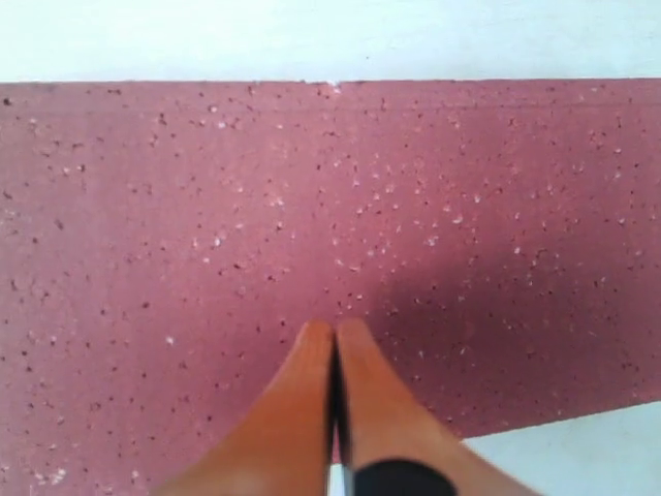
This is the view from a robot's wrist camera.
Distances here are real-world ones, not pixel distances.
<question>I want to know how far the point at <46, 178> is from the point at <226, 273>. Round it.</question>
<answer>2 in</answer>
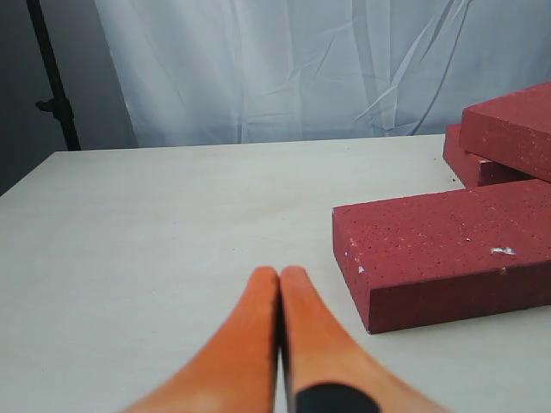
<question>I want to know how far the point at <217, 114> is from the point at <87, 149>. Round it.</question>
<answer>10 in</answer>
